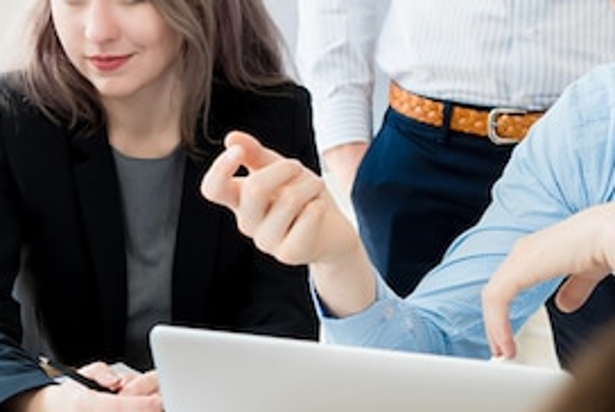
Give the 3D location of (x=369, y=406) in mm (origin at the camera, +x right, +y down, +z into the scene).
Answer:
(45, 146, 1314)

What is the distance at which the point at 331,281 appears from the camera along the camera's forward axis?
1800 mm

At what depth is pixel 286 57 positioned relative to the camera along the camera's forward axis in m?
2.33

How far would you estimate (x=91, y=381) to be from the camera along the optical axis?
1777mm

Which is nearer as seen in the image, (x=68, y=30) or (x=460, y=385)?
(x=460, y=385)

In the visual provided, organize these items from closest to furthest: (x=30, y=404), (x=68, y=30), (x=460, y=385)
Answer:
1. (x=460, y=385)
2. (x=30, y=404)
3. (x=68, y=30)

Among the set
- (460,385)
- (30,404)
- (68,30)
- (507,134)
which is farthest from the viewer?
(507,134)

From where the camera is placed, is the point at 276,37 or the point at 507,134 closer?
the point at 276,37

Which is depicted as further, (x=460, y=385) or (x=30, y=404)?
(x=30, y=404)

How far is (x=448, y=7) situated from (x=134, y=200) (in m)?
0.80

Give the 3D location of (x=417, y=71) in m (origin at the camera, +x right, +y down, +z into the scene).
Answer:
(0.17, -0.21, 2.77)

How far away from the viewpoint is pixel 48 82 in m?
2.11

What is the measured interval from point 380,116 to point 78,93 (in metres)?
1.29

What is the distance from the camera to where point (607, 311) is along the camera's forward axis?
88.9 inches

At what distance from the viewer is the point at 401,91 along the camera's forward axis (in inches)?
110

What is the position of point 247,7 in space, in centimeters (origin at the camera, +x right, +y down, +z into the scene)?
(-7, -24, 220)

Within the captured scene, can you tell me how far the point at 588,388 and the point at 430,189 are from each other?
2244mm

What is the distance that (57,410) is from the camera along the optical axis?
5.51 feet

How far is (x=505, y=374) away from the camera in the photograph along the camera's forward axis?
1274 mm

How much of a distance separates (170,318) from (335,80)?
0.82 m

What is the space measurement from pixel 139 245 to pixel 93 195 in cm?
9

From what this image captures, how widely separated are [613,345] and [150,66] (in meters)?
1.63

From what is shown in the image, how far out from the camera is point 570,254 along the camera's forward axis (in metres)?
1.84
